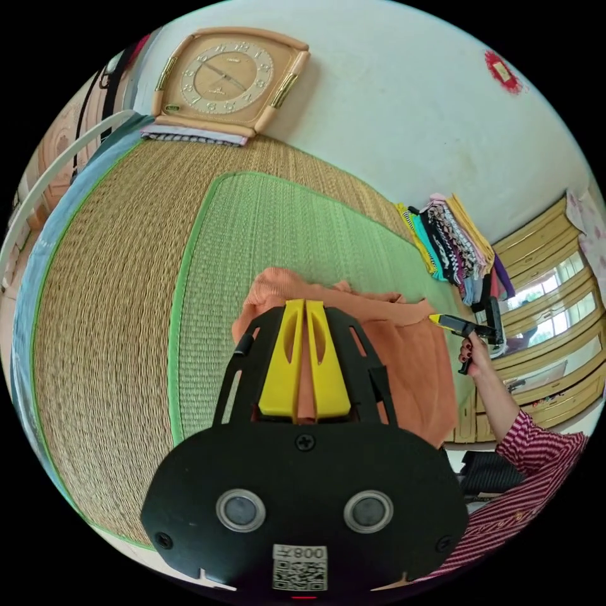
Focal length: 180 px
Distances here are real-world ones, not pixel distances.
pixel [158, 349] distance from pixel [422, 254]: 43.9 inches
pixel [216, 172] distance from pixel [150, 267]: 12.1 inches
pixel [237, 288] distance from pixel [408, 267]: 27.2 inches
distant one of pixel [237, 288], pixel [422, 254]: Pixel [422, 254]
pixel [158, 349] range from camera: 7.5 inches
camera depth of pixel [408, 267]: 26.5 inches
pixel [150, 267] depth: 8.5 inches
